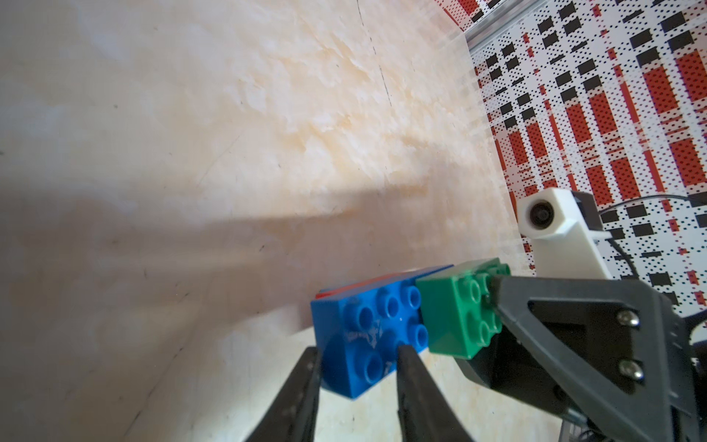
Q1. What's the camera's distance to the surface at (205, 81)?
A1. 13.3cm

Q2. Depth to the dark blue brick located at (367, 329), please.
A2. 9.2cm

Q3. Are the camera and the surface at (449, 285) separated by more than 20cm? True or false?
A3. false

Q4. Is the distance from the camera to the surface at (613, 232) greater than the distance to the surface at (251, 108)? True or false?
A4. true

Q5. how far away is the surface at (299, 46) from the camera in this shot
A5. 18.7cm

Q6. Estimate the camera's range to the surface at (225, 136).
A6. 13.4cm

